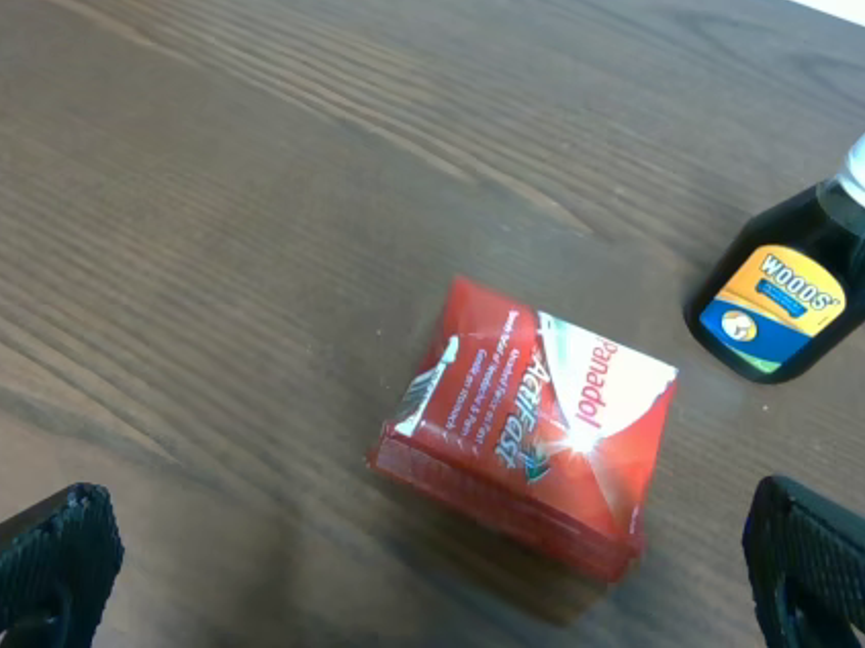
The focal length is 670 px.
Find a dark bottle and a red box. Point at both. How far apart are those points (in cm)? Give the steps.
Dark bottle: pixel (794, 287), depth ≈ 23.4 cm
Red box: pixel (522, 434), depth ≈ 20.3 cm
Offset across the image ≈ 11.1 cm
Depth offset = 23.4 − 20.3 = 3.1 cm
Distance = √(offset across the image² + depth offset²) = √(11.1² + 3.1²) = 11.5 cm
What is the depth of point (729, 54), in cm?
44.4
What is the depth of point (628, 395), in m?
0.220
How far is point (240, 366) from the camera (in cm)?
24.0
